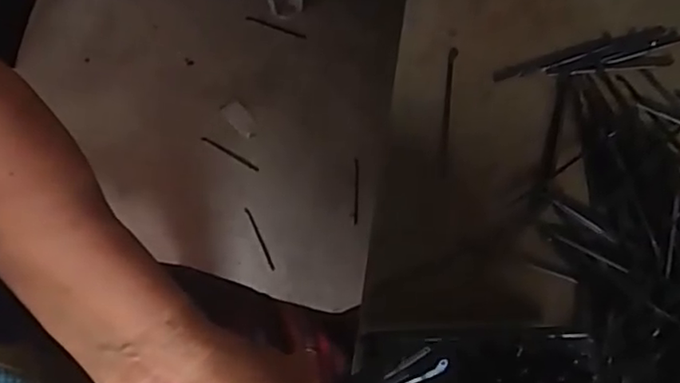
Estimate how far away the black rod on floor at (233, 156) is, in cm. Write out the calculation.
Endpoints: (202, 136), (259, 170)
Physical size ≈ 10.9 cm
Apparent size = sqrt((259 - 202)^2 + (170 - 136)^2) = 66 px
Focal length ≈ 620 px
Distance from the camera = focal length * physical size / apparent size = 620 * 10.9 / 66 = 102.4 cm
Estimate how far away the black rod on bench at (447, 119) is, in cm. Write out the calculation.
Endpoints: (453, 47), (441, 174)
Physical size ≈ 10.7 cm
Apparent size = sqrt((453 - 441)^2 + (174 - 47)^2) = 128 px
Distance from the camera = focal length * physical size / apparent size = 620 * 10.7 / 128 = 51.8 cm
